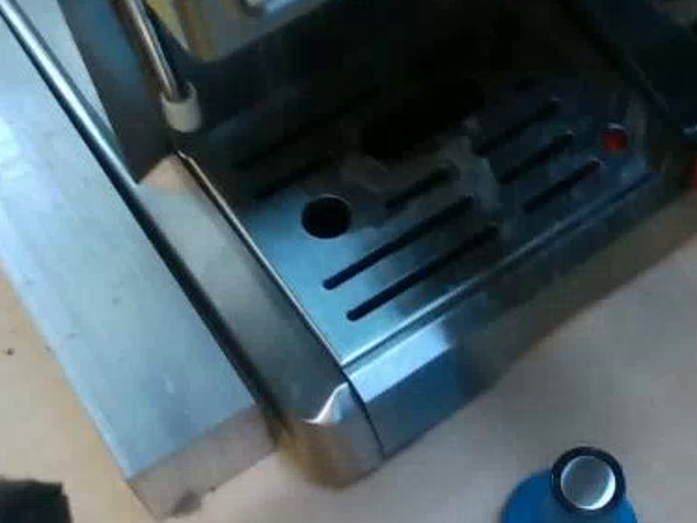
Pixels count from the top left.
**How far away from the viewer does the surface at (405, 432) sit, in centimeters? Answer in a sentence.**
The estimated depth of the surface at (405, 432) from the camera is 42 cm.

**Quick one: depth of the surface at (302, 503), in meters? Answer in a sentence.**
The surface at (302, 503) sits 0.43 m from the camera.

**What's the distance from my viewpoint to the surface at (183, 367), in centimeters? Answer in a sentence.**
From the viewpoint of this photo, the surface at (183, 367) is 40 cm away.

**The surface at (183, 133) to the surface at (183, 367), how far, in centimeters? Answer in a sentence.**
In the real scene, the surface at (183, 133) and the surface at (183, 367) are separated by 9 cm, point to point.

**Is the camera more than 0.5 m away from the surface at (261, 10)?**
nope

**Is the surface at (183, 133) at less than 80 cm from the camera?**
yep

